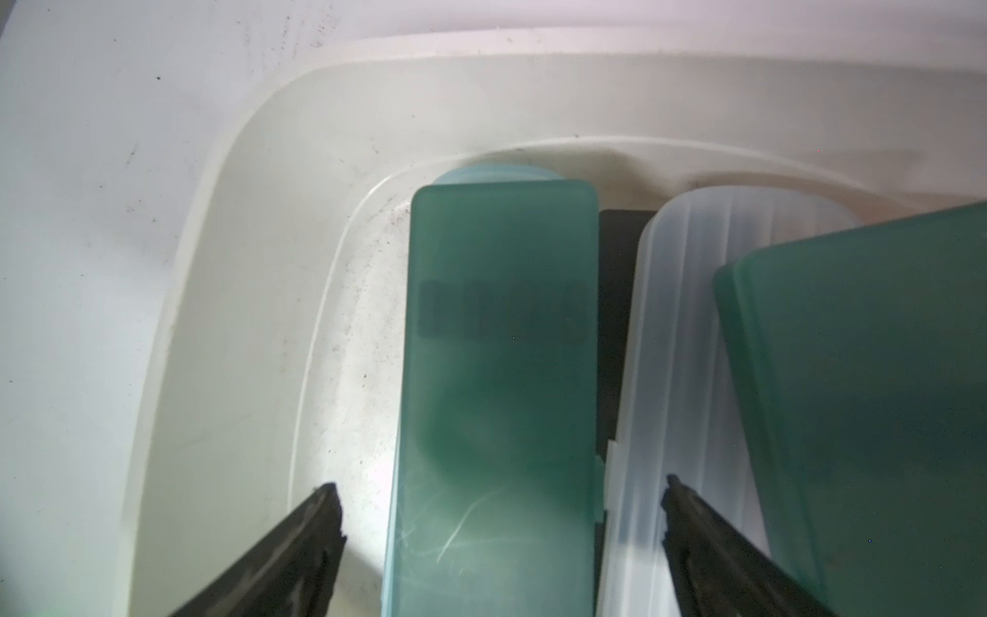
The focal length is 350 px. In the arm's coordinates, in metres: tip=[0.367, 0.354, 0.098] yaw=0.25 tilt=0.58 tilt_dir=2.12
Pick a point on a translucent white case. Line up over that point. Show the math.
Translucent white case: pixel (689, 374)
Spot straight below the gripper: (507, 476)
Gap right in the picture: about 0.064 m
Gap up in the picture: about 0.030 m
Picture right, in the arm's axes = (cos(yaw), sin(yaw)) = (cos(0.25), sin(0.25)) = (0.969, 0.247)
Picture up, in the arm's axes = (-sin(yaw), cos(yaw)) = (-0.247, 0.969)
Move = gap right * picture right + gap up * picture up = 0.064 * (0.969, 0.247) + 0.030 * (-0.247, 0.969) = (0.055, 0.045) m
Goal = tip + move = (0.367, 0.354) + (0.055, 0.045) = (0.422, 0.399) m
Distance to move = sqrt(0.055^2 + 0.045^2) = 0.071 m
Lined up to begin with (within 0.02 m)? 0.071 >= 0.02, so no
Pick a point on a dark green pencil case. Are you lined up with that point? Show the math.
Dark green pencil case: pixel (496, 346)
Spot straight below the gripper: (507, 476)
Gap right in the picture: about -0.004 m
Gap up in the picture: about 0.039 m
Picture right, in the arm's axes = (cos(yaw), sin(yaw)) = (cos(0.25), sin(0.25)) = (0.969, 0.247)
Picture up, in the arm's axes = (-sin(yaw), cos(yaw)) = (-0.247, 0.969)
Move = gap right * picture right + gap up * picture up = -0.004 * (0.969, 0.247) + 0.039 * (-0.247, 0.969) = (-0.014, 0.037) m
Goal = tip + move = (0.367, 0.354) + (-0.014, 0.037) = (0.353, 0.391) m
Distance to move = sqrt((-0.014)^2 + 0.037^2) = 0.040 m
Lined up (within 0.02 m)? 0.040 >= 0.02, so no
